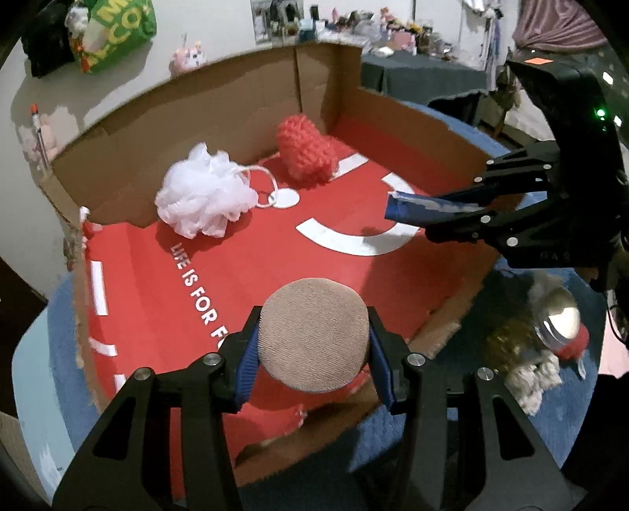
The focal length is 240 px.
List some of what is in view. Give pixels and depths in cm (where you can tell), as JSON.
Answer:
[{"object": "round tan puff", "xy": [315, 334], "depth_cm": 9.7}, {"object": "red knitted sponge", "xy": [309, 151], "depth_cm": 22.8}, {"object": "white mesh loofah", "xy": [205, 199]}, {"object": "red-lined cardboard box", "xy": [244, 260], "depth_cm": 19.9}, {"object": "glass jar", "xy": [554, 318]}]

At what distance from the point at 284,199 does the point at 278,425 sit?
0.199m

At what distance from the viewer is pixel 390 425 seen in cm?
12.2

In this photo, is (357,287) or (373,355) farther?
(357,287)

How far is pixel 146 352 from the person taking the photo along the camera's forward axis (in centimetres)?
13.3

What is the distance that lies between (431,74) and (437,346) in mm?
1062

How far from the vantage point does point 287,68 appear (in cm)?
21.3

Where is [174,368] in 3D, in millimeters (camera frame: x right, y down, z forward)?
(-97, 83, 137)

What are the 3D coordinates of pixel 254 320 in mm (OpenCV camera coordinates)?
(-26, 31, 102)

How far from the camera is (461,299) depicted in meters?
0.136

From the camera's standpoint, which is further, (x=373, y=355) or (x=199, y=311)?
(x=199, y=311)

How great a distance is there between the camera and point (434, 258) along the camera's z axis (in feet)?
0.624

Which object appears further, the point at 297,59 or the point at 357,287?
the point at 297,59

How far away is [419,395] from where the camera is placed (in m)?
0.058

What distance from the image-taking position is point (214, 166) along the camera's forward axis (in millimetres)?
194

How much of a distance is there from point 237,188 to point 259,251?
0.194ft

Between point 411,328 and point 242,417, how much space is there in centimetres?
12.8

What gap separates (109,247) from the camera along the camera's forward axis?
173 mm
